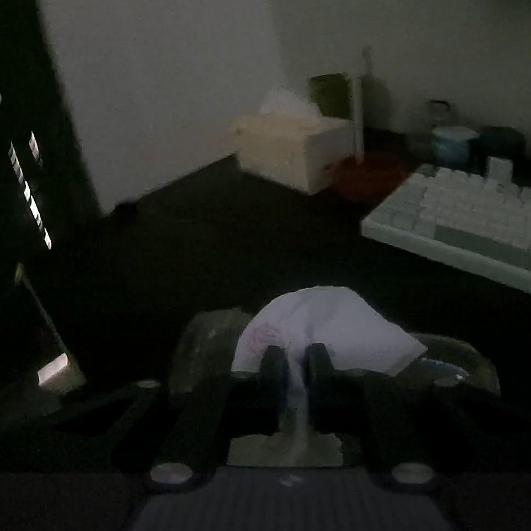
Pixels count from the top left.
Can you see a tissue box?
Yes.
